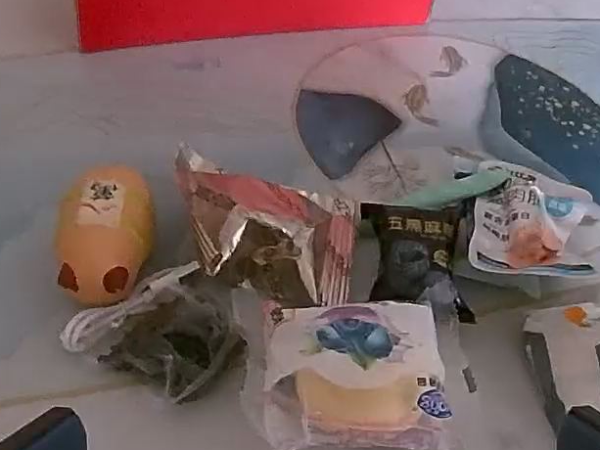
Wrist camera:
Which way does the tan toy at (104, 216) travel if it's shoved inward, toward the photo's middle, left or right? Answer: Right.
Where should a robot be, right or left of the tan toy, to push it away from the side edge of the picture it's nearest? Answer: Left.
